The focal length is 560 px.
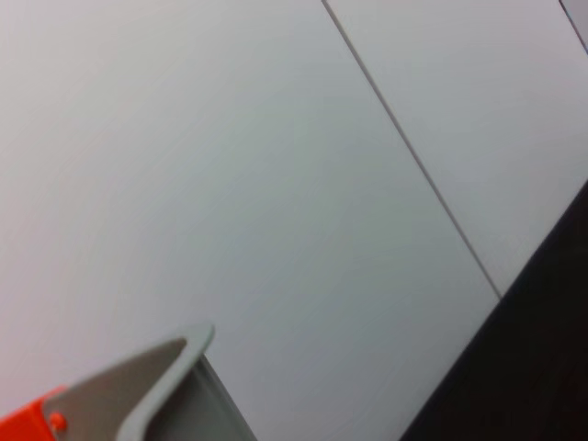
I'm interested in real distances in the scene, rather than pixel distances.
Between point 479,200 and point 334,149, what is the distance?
164 millimetres

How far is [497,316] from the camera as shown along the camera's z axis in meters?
0.496

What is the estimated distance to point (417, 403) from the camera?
0.437 metres

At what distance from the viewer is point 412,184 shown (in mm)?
478

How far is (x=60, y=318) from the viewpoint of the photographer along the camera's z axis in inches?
12.73

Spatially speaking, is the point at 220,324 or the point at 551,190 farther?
the point at 551,190

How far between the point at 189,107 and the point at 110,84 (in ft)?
0.173

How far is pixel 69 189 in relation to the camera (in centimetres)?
33.7

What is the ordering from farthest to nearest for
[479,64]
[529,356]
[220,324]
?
[479,64]
[529,356]
[220,324]

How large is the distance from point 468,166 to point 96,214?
0.339 meters

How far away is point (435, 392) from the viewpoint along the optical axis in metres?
0.446

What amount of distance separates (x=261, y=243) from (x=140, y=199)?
8.9cm

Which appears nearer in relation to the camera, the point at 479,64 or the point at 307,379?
the point at 307,379

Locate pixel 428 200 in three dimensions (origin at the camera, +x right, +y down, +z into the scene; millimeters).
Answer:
(122, -20, 485)

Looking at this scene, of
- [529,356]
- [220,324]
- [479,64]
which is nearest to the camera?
[220,324]

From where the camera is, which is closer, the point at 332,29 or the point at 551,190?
the point at 332,29

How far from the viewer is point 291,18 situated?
45.0 cm

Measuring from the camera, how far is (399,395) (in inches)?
16.88

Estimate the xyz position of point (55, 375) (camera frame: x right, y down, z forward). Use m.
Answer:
(-0.130, 0.085, 0.315)

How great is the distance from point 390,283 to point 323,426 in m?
0.122

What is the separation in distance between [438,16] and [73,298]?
42.8cm

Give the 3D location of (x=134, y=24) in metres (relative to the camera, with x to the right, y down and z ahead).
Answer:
(-0.103, -0.134, 0.378)

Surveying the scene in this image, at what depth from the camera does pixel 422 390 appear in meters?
0.442
